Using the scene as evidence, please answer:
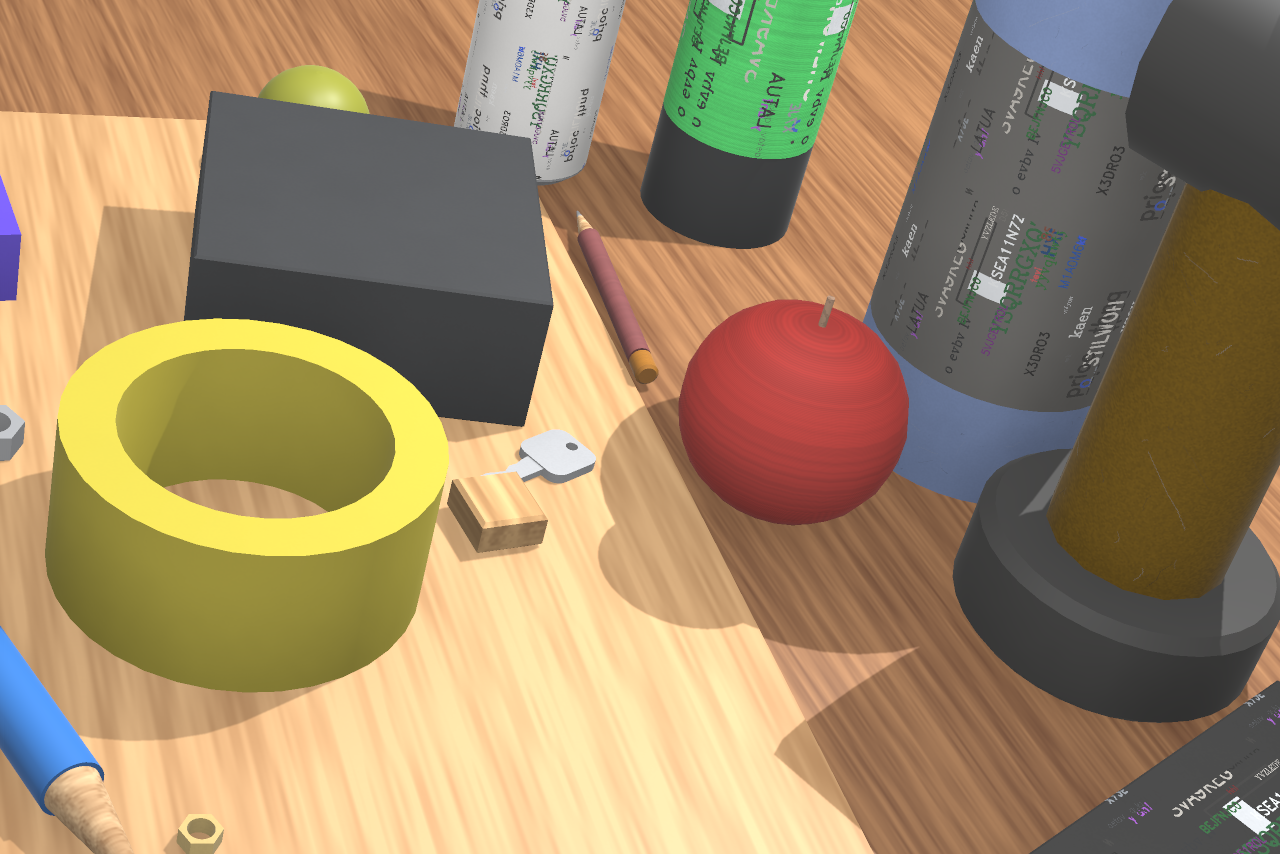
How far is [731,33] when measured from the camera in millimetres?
794

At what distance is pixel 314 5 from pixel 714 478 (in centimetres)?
35.2

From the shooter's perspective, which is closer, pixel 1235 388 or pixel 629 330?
pixel 1235 388

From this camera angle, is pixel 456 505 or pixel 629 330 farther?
pixel 629 330

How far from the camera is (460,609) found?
63.5cm

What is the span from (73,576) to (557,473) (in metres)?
0.165

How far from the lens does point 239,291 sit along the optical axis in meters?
0.670

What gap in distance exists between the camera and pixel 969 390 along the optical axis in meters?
0.717

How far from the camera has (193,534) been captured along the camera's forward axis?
0.561 meters

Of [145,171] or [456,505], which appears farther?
[145,171]

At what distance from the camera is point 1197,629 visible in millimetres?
652

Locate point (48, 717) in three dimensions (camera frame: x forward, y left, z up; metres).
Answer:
(0.541, 0.146, -0.071)

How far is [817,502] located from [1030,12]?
6.31 inches

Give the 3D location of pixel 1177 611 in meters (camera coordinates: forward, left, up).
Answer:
(0.657, -0.161, -0.055)

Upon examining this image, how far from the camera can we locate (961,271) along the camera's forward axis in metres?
0.700

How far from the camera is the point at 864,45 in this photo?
3.350ft

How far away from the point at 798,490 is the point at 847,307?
173mm
